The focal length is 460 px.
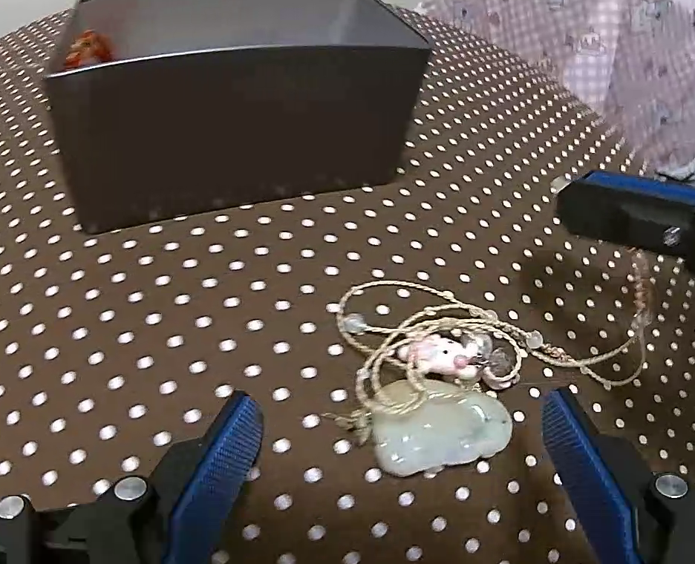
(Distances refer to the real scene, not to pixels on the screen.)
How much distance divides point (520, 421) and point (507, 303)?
0.05 meters

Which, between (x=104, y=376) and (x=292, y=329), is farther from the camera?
(x=292, y=329)

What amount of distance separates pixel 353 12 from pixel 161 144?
119 millimetres

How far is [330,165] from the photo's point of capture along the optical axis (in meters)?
0.18

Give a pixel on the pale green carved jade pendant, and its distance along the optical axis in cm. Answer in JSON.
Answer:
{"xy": [436, 435], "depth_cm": 12.6}

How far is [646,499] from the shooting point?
62 mm

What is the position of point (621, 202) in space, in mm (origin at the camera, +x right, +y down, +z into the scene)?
(80, -24, 116)

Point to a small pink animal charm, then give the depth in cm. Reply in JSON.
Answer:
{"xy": [448, 357], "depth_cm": 14.0}

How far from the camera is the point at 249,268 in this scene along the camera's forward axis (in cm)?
16.4

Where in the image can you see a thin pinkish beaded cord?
(642, 294)

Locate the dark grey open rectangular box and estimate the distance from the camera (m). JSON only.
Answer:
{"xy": [236, 130], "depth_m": 0.153}

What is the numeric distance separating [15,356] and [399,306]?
138 millimetres

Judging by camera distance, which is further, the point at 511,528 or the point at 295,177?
the point at 295,177

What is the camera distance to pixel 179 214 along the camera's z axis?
0.17 meters

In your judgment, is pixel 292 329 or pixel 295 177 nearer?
pixel 292 329

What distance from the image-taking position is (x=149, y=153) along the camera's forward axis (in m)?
0.14

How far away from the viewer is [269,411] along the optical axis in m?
0.13

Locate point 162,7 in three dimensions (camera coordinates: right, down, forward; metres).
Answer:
(-0.092, -0.129, 0.178)

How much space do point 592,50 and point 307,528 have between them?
79.7 cm

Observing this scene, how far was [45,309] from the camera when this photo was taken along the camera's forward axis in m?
0.14

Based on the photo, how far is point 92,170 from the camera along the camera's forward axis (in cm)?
13.9
